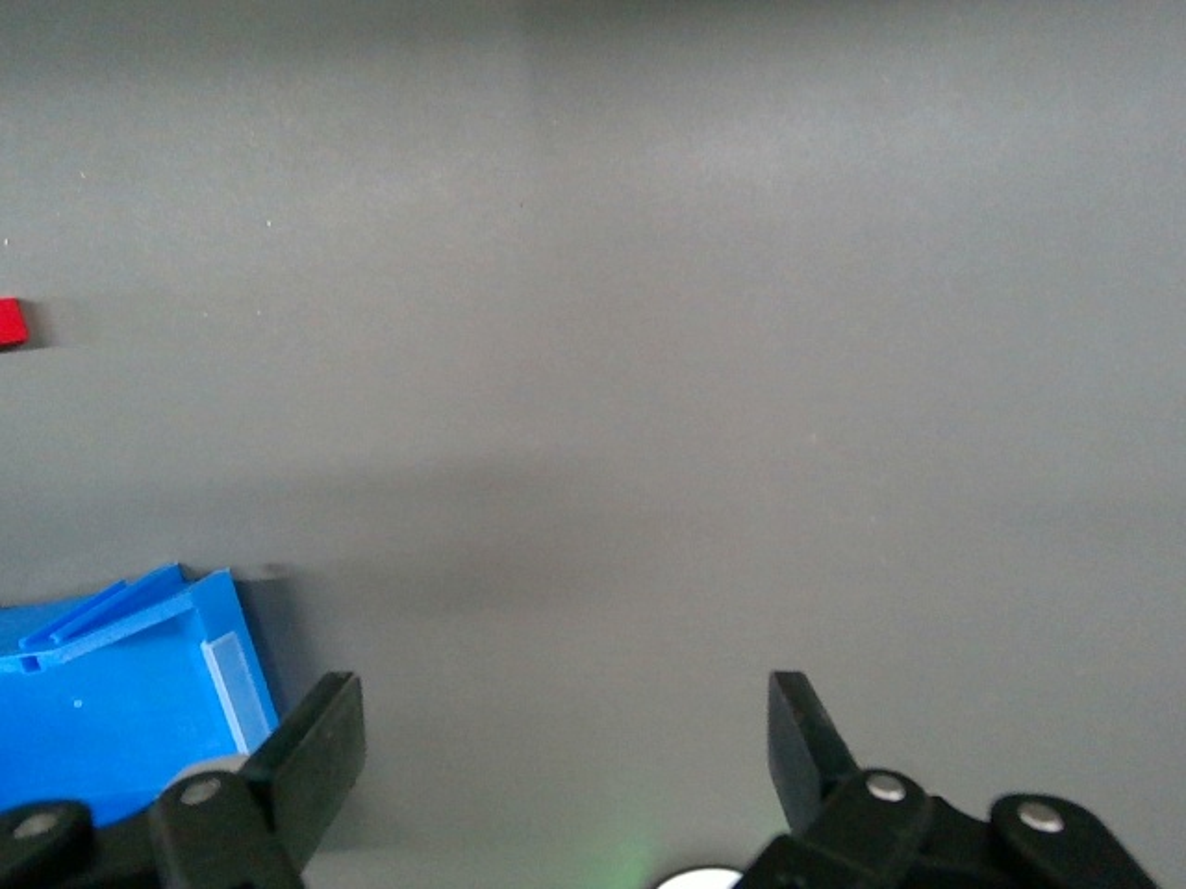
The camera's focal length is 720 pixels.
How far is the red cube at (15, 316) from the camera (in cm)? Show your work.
True size ≈ 3.9 cm
Edges: (15, 299), (15, 347)
Apparent size = 347 − 299 = 48 px
Distance from the camera = focal length × true size / apparent size = 720 × 3.9 / 48 = 58.5 cm
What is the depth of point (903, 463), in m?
0.569
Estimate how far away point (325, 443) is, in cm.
59.2
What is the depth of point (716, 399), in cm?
56.5
